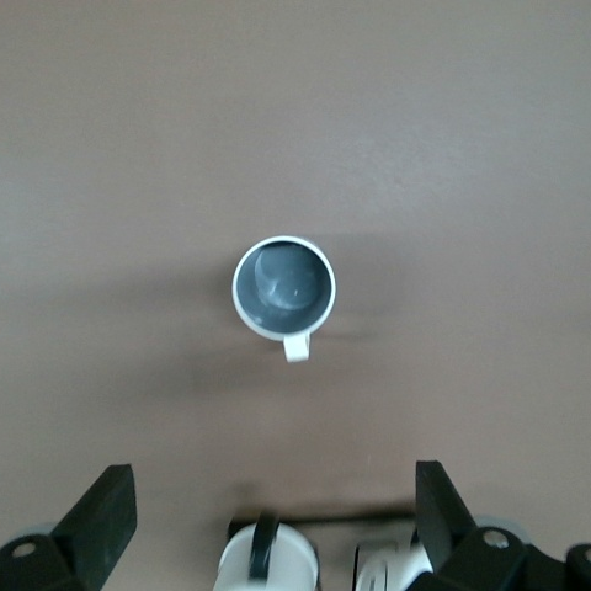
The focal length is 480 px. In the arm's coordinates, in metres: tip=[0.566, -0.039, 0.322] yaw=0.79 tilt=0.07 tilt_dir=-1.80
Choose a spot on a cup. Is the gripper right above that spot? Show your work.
Cup: at (283, 277)
Spot straight below the gripper: (308, 324)
Gap right in the image ~ -0.025 m
Gap up in the image ~ 0.034 m
Image right, in the arm's axes = (cos(yaw), sin(yaw)) = (cos(0.79), sin(0.79)) = (0.704, 0.710)
Image up, in the arm's axes = (-sin(yaw), cos(yaw)) = (-0.710, 0.704)
Move = gap right * image right + gap up * image up = -0.025 * (0.704, 0.710) + 0.034 * (-0.710, 0.704) = (-0.042, 0.006) m
Target = tip + move = (0.566, -0.039) + (-0.042, 0.006) = (0.524, -0.033) m
Distance to move = sqrt((-0.042)**2 + 0.006**2) = 0.042 m
Lined up (within 0.02 m)? 0.042 >= 0.02, so no
